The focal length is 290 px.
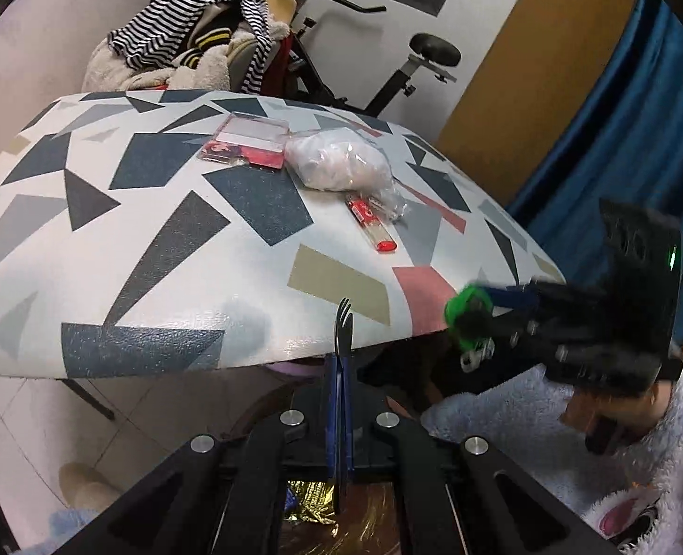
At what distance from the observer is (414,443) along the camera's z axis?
0.223 feet

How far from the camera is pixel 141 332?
14.6cm

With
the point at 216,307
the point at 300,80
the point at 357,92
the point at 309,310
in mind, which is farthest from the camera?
the point at 357,92

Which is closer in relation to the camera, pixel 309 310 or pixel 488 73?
pixel 309 310

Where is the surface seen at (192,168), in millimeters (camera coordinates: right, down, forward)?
(-162, -121, 270)

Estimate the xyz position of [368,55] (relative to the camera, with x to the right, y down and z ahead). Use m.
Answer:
(0.133, -1.058, 1.071)

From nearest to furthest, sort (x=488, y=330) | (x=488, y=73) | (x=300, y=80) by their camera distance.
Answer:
(x=488, y=330) < (x=488, y=73) < (x=300, y=80)

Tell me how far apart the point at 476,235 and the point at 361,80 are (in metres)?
1.17

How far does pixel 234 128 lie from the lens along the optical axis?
13.87 inches

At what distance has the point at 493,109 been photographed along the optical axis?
0.62m

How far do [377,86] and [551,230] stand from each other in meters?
1.03

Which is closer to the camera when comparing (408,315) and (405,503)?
(405,503)

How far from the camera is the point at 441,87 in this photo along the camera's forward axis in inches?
41.75

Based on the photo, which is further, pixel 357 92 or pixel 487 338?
pixel 357 92

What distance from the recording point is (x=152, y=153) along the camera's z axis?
0.27 metres

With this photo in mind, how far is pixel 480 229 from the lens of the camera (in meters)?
0.42

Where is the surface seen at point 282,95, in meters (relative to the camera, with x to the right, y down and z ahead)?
(-0.250, -0.785, 1.049)

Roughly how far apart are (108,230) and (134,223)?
0.03 m

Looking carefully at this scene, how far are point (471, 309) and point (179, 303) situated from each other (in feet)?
0.62

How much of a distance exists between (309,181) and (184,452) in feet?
0.90

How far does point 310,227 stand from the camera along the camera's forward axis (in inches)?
10.56

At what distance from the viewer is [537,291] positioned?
0.605 ft

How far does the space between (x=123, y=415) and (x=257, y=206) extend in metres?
0.57
